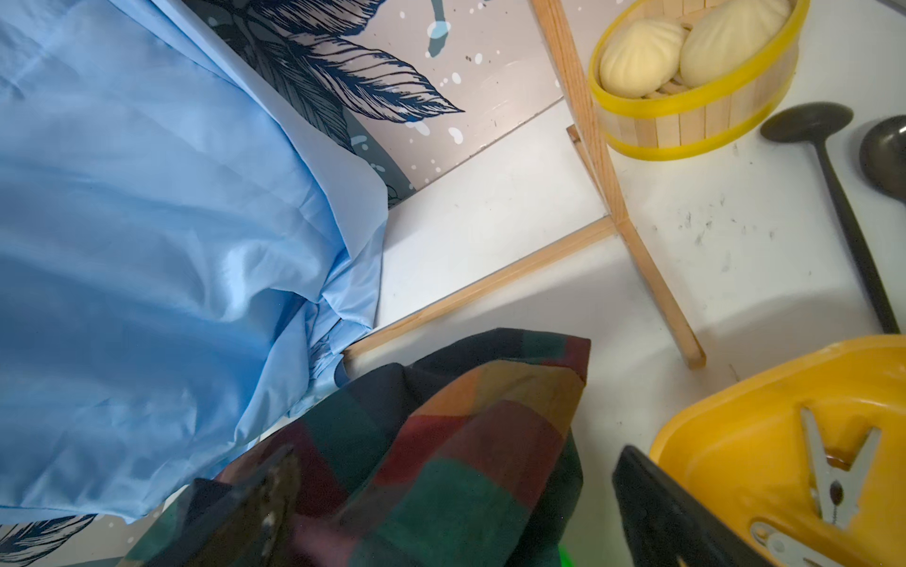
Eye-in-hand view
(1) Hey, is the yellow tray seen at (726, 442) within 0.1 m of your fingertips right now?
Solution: No
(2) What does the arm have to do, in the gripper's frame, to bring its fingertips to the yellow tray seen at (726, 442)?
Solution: Right by 0.177 m, down by 0.094 m and forward by 0.081 m
